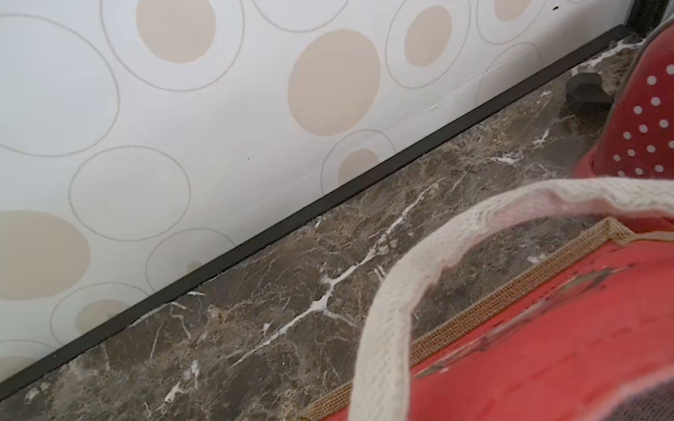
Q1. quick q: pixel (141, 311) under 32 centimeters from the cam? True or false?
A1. false

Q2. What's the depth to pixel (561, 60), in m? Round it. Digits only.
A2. 0.56

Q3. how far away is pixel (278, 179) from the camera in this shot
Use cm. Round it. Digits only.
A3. 49

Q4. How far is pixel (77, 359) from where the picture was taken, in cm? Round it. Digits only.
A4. 44

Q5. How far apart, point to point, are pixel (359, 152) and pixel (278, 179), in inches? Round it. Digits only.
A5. 4

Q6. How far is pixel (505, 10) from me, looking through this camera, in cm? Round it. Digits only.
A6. 49

